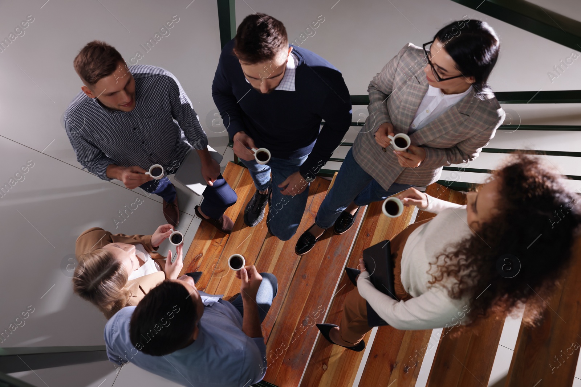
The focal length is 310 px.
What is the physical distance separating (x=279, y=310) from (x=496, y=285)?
1.65m

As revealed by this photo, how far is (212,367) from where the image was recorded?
1.48 metres

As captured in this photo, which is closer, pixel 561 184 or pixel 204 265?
pixel 561 184

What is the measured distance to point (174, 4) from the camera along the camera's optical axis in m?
2.66

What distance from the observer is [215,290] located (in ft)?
8.36

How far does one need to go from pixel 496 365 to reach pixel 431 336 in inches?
22.1

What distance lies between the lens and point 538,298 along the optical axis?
45.0 inches

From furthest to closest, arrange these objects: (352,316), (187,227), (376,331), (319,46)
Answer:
(319,46)
(187,227)
(376,331)
(352,316)

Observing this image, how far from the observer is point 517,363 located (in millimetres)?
1484

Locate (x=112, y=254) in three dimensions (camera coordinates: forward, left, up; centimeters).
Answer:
(168, 97, -33)

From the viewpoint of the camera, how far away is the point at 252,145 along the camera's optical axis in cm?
190

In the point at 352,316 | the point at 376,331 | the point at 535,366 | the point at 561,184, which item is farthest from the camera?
the point at 376,331

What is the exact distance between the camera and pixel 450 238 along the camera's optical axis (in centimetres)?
122

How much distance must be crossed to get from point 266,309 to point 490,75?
72.9 inches

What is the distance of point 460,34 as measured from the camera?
3.98ft

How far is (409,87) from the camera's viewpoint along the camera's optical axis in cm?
149

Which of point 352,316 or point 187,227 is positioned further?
point 187,227

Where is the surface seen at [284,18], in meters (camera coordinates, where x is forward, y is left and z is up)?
(3.44, 0.07, 1.96)

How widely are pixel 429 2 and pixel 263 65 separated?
299 cm

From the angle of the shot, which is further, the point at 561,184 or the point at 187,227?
the point at 187,227

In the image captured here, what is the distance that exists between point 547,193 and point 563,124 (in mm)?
1359

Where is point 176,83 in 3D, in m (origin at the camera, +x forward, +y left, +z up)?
(1.81, 0.67, 0.64)

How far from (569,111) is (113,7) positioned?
11.3 ft
